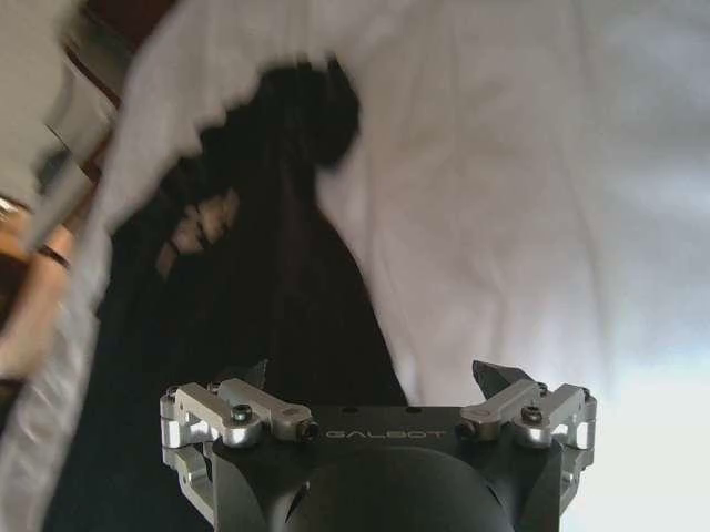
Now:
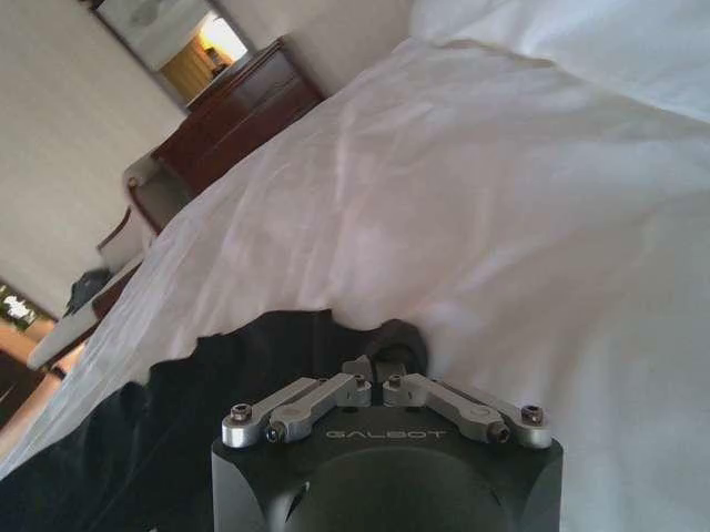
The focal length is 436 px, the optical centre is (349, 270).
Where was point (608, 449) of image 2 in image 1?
[454, 49]
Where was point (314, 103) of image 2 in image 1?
out of view
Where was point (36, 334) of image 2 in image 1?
[13, 228]
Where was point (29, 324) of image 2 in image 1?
[3, 220]
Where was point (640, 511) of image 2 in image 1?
[461, 62]
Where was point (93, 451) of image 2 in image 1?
[173, 194]
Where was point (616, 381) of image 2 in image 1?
[460, 24]
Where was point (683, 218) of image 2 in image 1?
out of view
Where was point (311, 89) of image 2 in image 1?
out of view
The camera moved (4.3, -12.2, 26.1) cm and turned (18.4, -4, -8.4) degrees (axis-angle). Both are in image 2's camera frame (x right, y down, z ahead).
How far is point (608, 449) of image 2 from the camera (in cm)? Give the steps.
Match in image 1: (454, 49)
Lens distortion: small
Corrected for the turn = (454, 49) rotated by (-18.4, 4, 8.4) degrees = (495, 220)
Disparity in y = 220 - 449 = -229 px
Pixels from centre = 220 - 270 = -50 px
Depth = (focal length · move down - pixels from centre · move ahead) / disparity = (436 · (-12.2) - (-50) · 26.1) / (-229) = (-5319.2 - (-1305)) / (-229) = -4014.2 / (-229) = 17.5 cm
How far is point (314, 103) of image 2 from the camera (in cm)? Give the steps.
Match in image 1: out of view, so can't triangulate
Depth ≈ 271.0 cm
